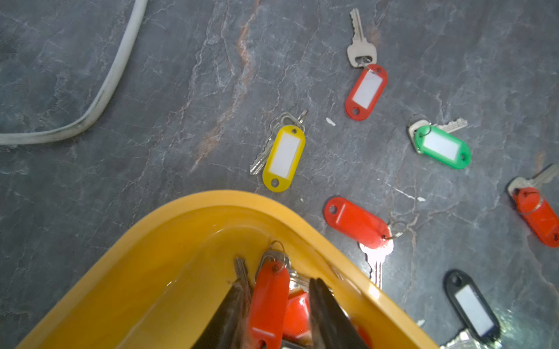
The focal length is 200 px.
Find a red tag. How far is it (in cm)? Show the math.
Position in the image: (367, 90)
Edge pixels: (352, 118), (380, 66)
Size in pixels = √((380 - 352)² + (118 - 66)²) = 59 px
True size ≈ 4.9 cm
Depth = focal length · true size / size in pixels = 200 · 4.9 / 59 = 16.6 cm
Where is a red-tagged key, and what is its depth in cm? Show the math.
Position in the image: (348, 218)
Edge pixels: (325, 205), (386, 239)
Size in pixels = √((386 - 325)² + (239 - 205)²) = 70 px
True size ≈ 4.8 cm
Depth = focal length · true size / size in pixels = 200 · 4.8 / 70 = 13.7 cm
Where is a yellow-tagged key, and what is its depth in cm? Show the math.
Position in the image: (278, 173)
Edge pixels: (272, 190), (295, 126)
Size in pixels = √((295 - 272)² + (190 - 126)²) = 68 px
True size ≈ 4.9 cm
Depth = focal length · true size / size in pixels = 200 · 4.9 / 68 = 14.4 cm
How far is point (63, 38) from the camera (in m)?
0.150
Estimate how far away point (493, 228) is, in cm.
15.2
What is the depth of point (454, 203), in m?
0.153
